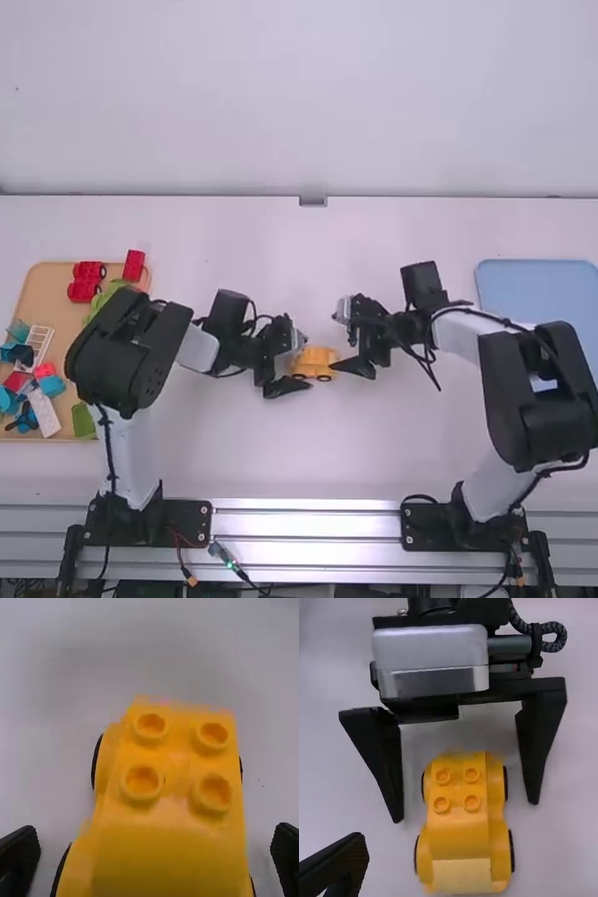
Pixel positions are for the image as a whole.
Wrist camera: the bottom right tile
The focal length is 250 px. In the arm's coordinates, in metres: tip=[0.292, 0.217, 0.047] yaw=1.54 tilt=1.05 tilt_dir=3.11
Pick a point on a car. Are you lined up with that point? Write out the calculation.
Car: pixel (462, 833)
Spot straight below the gripper: (487, 868)
Error right in the picture ≈ -0.013 m
Error up in the picture ≈ 0.014 m
Picture right, in the arm's axes = (cos(yaw), sin(yaw)) = (cos(1.54), sin(1.54)) = (0.031, 1.000)
Picture up, in the arm's axes = (-sin(yaw), cos(yaw)) = (-1.000, 0.031)
Move = error right * picture right + error up * picture up = -0.013 * (0.031, 1.000) + 0.014 * (-1.000, 0.031) = (-0.014, -0.013) m
Goal = tip + move = (0.292, 0.217) + (-0.014, -0.013) = (0.278, 0.204) m
Length of the move = sqrt((-0.014)^2 + (-0.013)^2) = 0.019 m
Lined up (within 0.02 m)? 0.019 < 0.02, so yes
